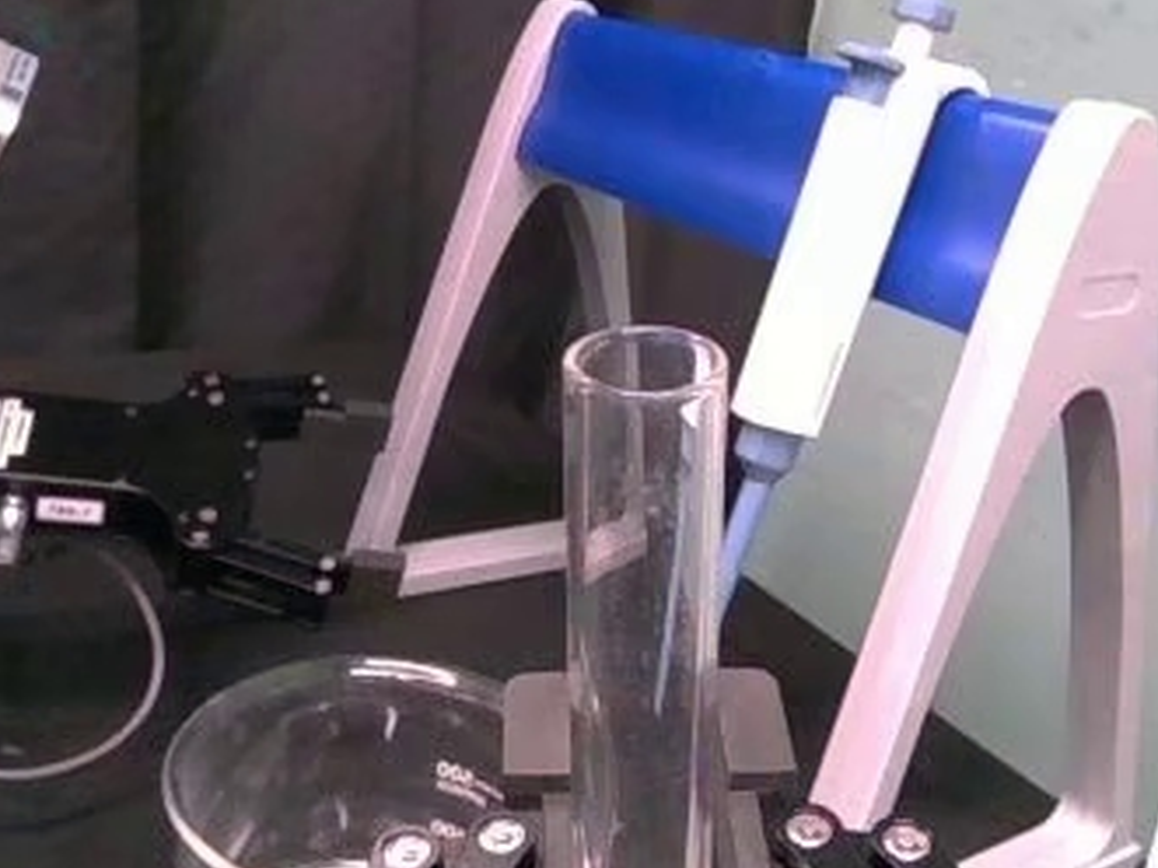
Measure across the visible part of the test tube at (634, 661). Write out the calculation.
True size: about 1.5 cm
Edge pixels: (568, 661), (715, 661)
Apparent size = 715 - 568 = 147 px
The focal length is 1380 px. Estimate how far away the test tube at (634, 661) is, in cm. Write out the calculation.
Distance = focal length * true size / apparent size = 1380 * 1.5 / 147 = 14.1 cm
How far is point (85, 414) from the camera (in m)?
0.471
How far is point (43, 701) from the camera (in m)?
0.516
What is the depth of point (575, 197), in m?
0.624
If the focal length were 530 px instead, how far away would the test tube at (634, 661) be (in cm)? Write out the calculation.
Distance = focal length * true size / apparent size = 530 * 1.5 / 147 = 5.4 cm
